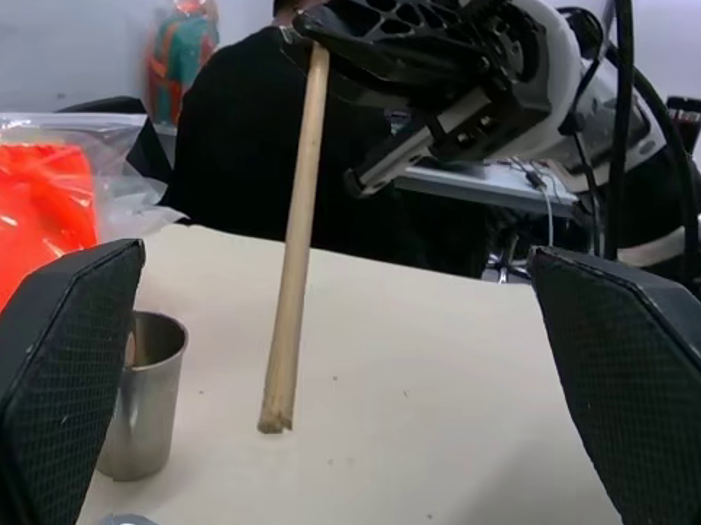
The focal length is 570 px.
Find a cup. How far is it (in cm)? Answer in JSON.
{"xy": [139, 438], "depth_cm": 32.9}
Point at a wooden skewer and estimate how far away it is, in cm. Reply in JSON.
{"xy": [287, 333], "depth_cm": 10.3}
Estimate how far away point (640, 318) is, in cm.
7.2
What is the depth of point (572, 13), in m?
0.217
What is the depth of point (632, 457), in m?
0.072
